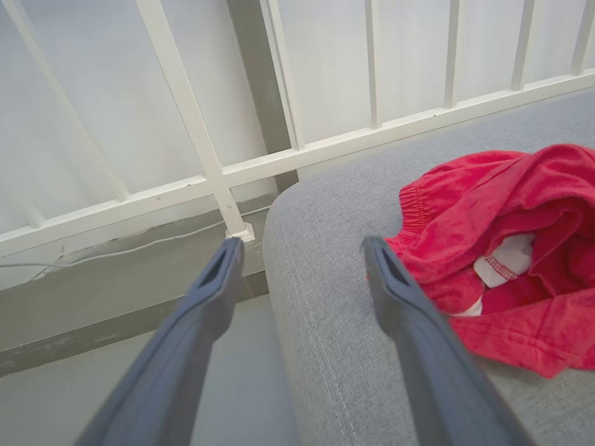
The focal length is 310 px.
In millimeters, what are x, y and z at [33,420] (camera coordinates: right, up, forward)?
(-508, -381, 547)

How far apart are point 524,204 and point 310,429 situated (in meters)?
0.193

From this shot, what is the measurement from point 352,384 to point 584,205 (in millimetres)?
160

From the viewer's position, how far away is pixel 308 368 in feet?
0.739

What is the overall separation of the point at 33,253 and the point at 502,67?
1.394 metres

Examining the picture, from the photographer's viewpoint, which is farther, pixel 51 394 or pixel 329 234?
pixel 51 394

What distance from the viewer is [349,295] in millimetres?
235

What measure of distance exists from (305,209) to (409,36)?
731mm

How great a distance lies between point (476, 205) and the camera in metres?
0.167

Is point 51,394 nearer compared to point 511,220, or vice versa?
point 511,220

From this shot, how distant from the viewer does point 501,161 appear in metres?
0.207

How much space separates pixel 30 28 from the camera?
0.453m

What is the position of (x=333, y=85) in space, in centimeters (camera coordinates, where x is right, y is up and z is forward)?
(10.1, 37.8, 83.3)

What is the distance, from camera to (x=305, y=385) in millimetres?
225

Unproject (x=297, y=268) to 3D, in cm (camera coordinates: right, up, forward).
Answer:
(0.1, -4.4, 29.2)

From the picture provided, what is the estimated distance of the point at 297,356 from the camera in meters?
0.244

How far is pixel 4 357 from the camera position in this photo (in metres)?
0.610

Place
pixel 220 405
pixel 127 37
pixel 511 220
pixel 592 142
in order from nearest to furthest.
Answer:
1. pixel 511 220
2. pixel 592 142
3. pixel 220 405
4. pixel 127 37

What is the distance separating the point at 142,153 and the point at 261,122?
13.46 inches

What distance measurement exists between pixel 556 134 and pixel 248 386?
1.851 feet

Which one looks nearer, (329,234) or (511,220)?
(511,220)

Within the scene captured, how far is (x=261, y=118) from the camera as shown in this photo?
2.605 feet

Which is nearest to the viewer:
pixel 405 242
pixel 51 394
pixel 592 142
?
pixel 405 242
